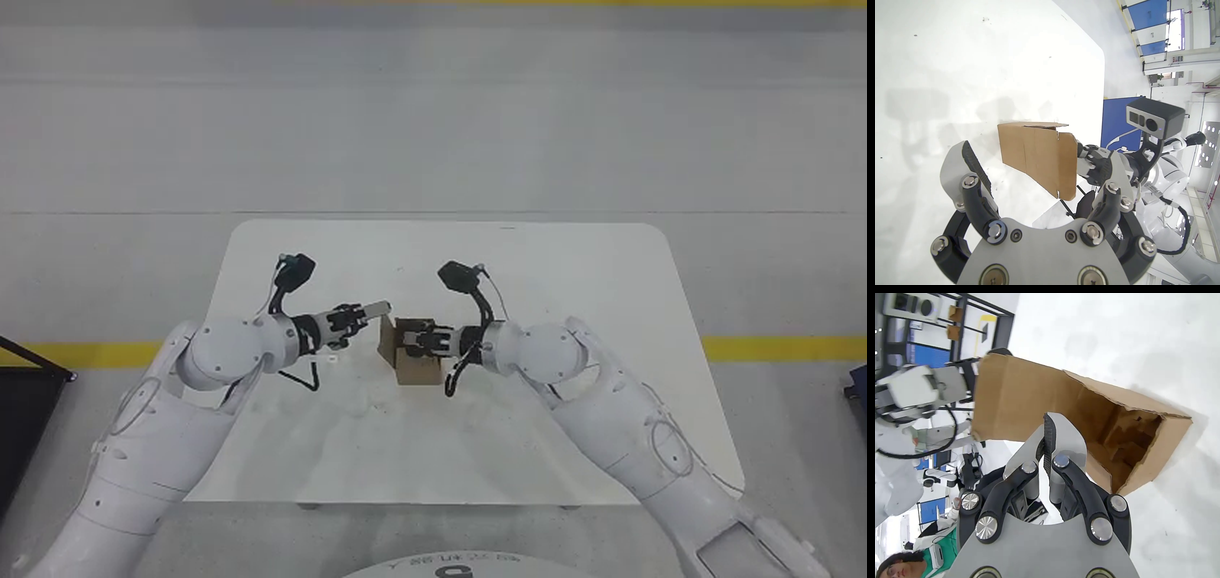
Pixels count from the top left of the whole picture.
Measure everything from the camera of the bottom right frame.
Is it more than 3 inches from the camera to the brown cardboard carton @ 1173,444?
=> Yes.
Is it more than 4 inches from the camera to point 1142,308?
=> Yes.
Is it more than 3 inches from the camera to point 1004,385?
=> Yes.
Is it more than 90 inches from the camera to point 878,533?
=> Yes.
